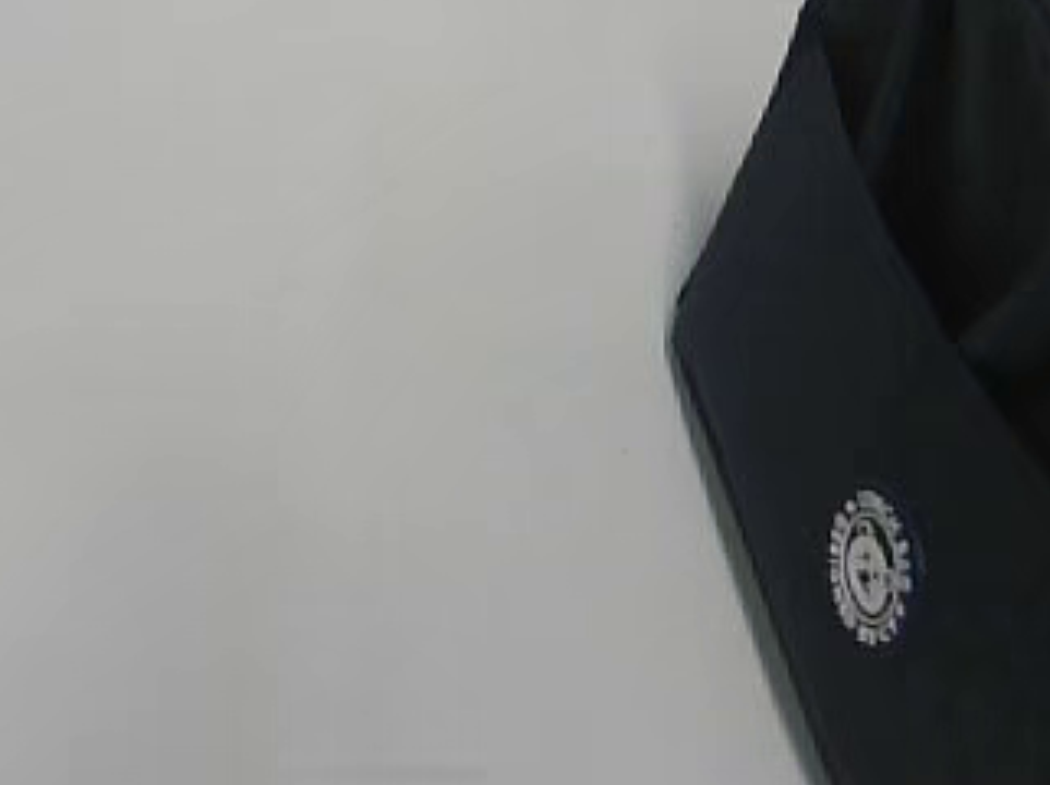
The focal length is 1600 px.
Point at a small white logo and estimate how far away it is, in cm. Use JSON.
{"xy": [868, 547], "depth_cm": 39.7}
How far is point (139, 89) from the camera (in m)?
0.662
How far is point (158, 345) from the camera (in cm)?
54.5
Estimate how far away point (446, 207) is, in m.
0.609
